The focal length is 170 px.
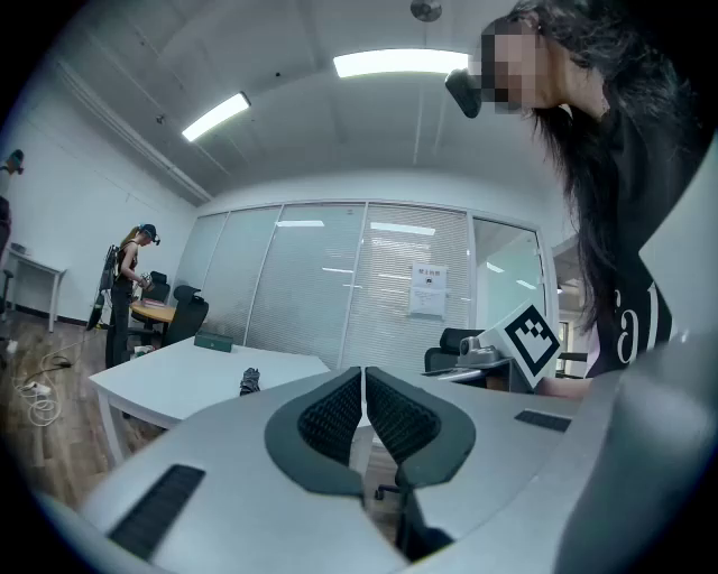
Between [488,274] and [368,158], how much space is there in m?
1.97

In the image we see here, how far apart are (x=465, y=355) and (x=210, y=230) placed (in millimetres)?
3352

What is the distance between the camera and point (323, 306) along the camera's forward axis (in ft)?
5.03

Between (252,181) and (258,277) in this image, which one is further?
(252,181)

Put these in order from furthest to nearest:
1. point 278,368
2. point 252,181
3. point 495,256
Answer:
point 252,181
point 495,256
point 278,368

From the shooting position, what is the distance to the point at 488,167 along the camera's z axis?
1605 mm

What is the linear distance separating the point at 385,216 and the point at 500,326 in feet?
5.56

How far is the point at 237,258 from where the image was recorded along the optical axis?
186.6 cm

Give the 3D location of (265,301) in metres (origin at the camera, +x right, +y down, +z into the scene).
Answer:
(-1.003, 0.155, 1.651)

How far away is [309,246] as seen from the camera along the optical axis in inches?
67.66

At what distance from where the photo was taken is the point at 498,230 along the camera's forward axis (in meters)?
1.46

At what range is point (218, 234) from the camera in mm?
2058

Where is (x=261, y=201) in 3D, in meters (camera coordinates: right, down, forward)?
(-1.373, -1.195, 2.030)

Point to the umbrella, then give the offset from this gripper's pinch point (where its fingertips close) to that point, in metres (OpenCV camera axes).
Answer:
[249, 382], offset (-0.406, 0.295, 0.388)

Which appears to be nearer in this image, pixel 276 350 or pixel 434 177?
pixel 276 350

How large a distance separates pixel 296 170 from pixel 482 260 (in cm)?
259.4

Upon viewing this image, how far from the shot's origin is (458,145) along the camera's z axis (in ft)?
5.62

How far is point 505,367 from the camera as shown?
4.92 inches
